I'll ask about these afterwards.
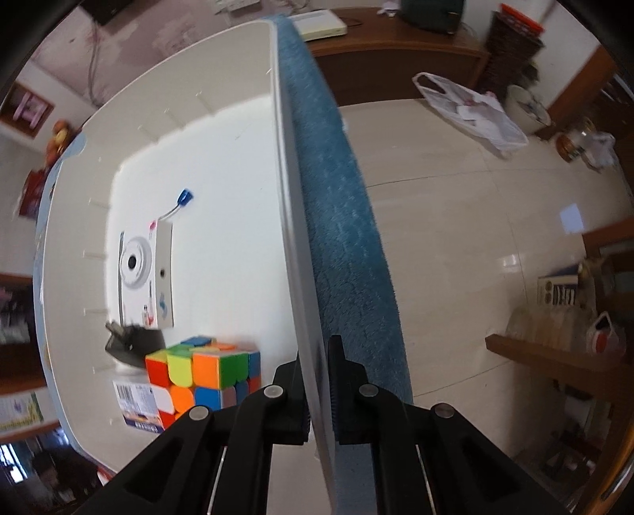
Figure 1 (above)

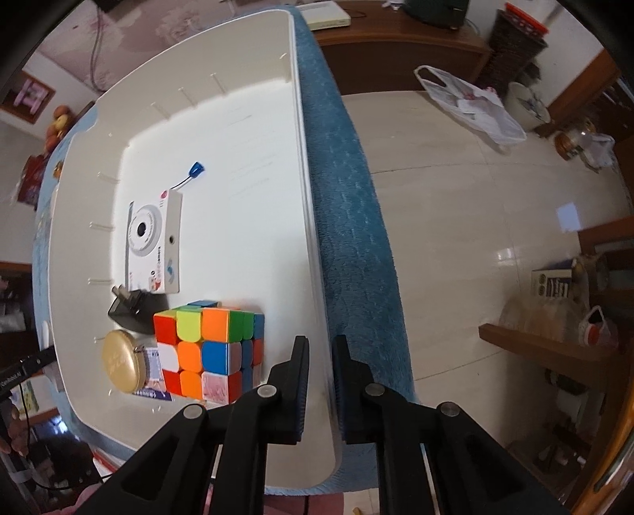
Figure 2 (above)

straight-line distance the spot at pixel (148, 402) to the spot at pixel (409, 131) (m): 1.120
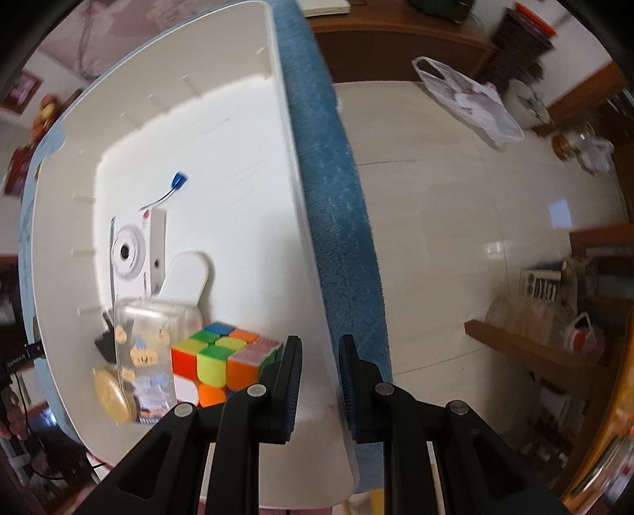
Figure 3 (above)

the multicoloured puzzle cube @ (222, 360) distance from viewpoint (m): 0.115
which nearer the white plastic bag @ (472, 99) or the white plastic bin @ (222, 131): white plastic bin
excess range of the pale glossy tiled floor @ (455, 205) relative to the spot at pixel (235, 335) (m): 0.663
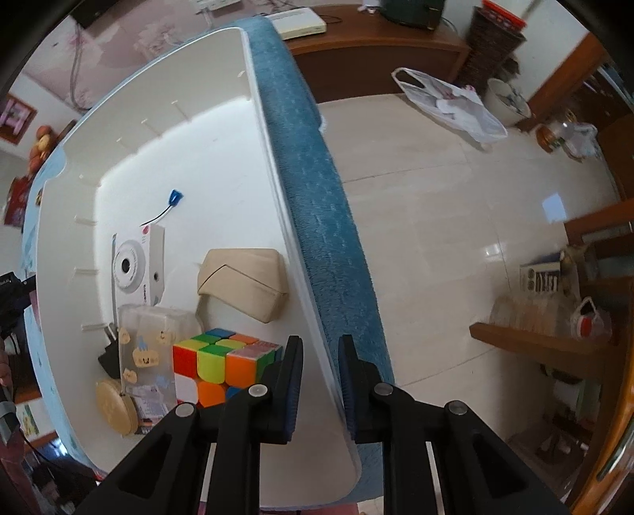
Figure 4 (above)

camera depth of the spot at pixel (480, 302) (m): 0.821
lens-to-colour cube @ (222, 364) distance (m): 0.118
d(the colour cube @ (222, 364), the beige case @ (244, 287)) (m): 0.052
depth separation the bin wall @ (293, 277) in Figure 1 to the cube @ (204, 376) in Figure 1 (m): 0.024
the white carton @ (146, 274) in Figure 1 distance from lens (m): 0.161
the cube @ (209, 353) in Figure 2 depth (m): 0.122
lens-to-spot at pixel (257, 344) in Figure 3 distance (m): 0.151
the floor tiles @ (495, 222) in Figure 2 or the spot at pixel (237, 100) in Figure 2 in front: spot at pixel (237, 100) in Figure 2
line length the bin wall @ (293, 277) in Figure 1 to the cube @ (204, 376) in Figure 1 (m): 0.077
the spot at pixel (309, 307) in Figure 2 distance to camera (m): 0.171
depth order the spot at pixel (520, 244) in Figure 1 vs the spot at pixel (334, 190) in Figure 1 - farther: spot at pixel (520, 244) in Figure 1
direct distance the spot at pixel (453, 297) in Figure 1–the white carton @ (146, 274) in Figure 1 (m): 0.878
